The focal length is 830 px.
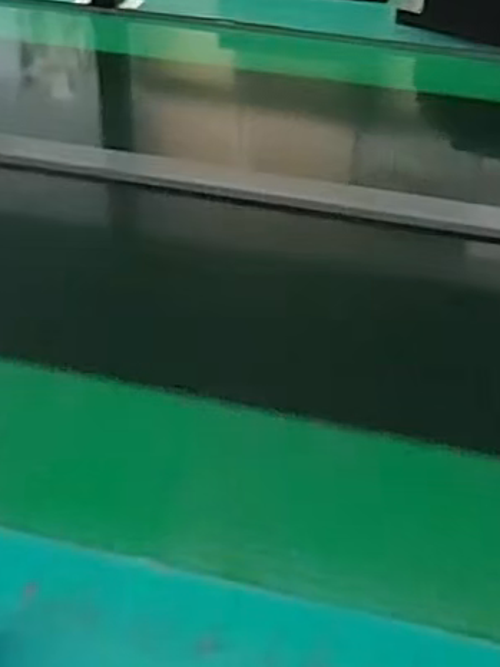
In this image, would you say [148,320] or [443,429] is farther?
[148,320]

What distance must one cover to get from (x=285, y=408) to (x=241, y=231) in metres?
0.251

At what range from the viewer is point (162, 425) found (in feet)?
1.929

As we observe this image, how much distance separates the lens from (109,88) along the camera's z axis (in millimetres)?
1244

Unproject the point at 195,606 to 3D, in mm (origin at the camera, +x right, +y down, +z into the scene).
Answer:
(-30, 148, 506)

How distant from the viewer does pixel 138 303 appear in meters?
1.196

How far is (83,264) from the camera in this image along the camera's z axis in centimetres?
117.2

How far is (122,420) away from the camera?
589 mm

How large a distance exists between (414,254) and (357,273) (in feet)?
0.298

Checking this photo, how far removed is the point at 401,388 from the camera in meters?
1.110

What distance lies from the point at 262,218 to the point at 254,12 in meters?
0.352

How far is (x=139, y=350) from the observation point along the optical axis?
3.956 feet

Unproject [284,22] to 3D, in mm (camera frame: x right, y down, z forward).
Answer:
(53, -482, 1221)

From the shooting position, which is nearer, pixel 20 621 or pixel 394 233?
pixel 20 621

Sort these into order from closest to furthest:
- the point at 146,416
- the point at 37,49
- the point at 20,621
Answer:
the point at 20,621
the point at 146,416
the point at 37,49

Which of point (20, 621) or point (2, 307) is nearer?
point (20, 621)

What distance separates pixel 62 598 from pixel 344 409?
2.277 ft

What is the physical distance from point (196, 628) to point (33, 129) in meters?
1.633

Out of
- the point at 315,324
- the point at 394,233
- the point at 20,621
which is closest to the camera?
the point at 20,621

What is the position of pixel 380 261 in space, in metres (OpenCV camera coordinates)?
(0.171, -0.096, 1.082)

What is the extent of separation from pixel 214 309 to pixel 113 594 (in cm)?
70.8

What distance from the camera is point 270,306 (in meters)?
1.173

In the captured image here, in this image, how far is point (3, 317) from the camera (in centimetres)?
114.6
